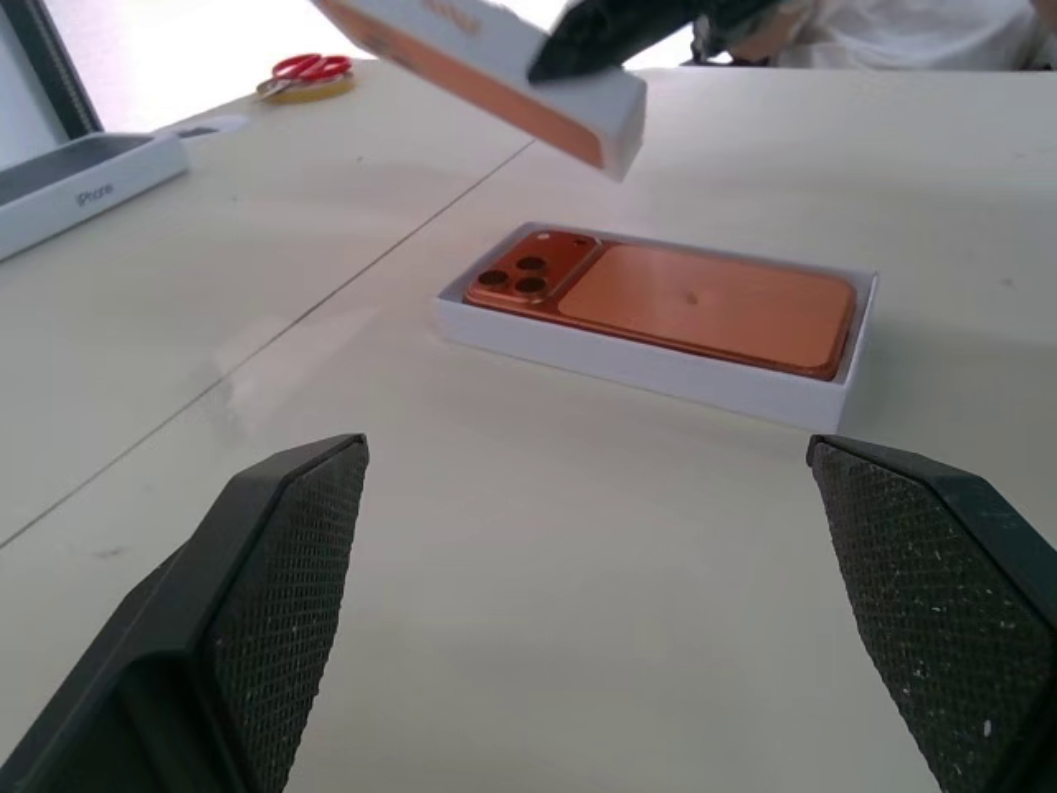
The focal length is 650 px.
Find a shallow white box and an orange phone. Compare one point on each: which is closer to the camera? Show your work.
Shallow white box: pixel (795, 400), depth ≈ 23.2 cm
Orange phone: pixel (739, 309), depth ≈ 25.9 cm
Compare the depths: 23.2 < 25.9
Closer: shallow white box
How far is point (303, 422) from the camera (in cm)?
26.5
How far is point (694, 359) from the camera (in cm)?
24.2
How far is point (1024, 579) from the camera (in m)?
0.06
